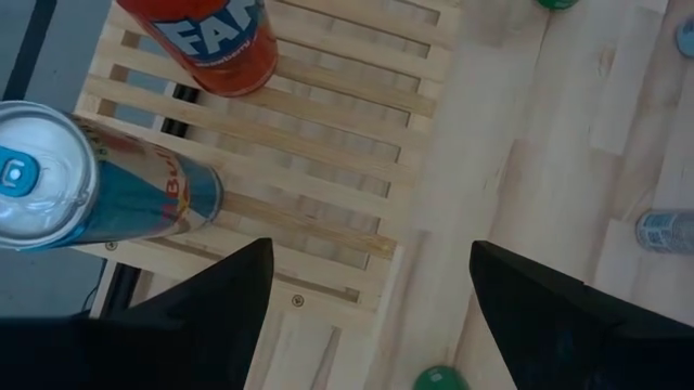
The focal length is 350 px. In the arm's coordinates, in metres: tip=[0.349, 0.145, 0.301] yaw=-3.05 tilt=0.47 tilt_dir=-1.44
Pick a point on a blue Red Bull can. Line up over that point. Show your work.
Blue Red Bull can: pixel (98, 187)
Going straight down, the gripper lands at: (368, 249)
Error right in the picture ≈ -0.097 m
Error up in the picture ≈ 0.024 m
Picture right, in the arm's axes = (cos(yaw), sin(yaw)) = (cos(-3.05), sin(-3.05)) = (-0.996, -0.091)
Picture up, in the arm's axes = (-sin(yaw), cos(yaw)) = (0.091, -0.996)
Move = error right · picture right + error up · picture up = -0.097 · (-0.996, -0.091) + 0.024 · (0.091, -0.996) = (0.099, -0.015) m
Target = tip + move = (0.349, 0.145) + (0.099, -0.015) = (0.448, 0.130) m
Distance to move = √(0.099² + (-0.015)²) = 0.100 m
Already lined up (within 0.02 m)? 0.100 ≥ 0.02, so no
